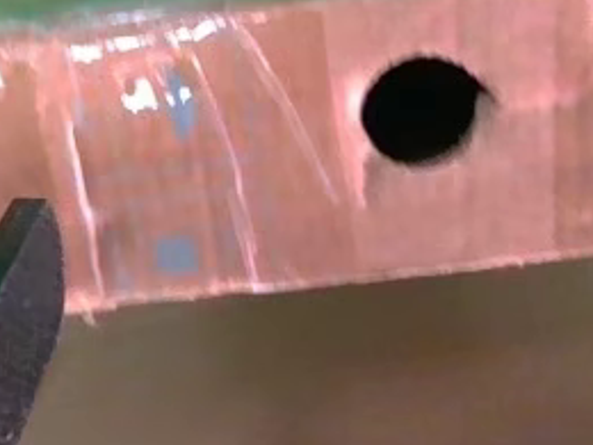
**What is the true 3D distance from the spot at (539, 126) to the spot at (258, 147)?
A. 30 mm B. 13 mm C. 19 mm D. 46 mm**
D

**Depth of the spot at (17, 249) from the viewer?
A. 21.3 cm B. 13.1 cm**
B

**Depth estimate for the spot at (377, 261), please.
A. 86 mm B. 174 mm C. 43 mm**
B

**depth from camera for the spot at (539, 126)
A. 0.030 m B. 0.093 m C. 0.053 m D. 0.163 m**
D

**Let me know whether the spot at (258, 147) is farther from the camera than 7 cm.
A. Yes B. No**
A

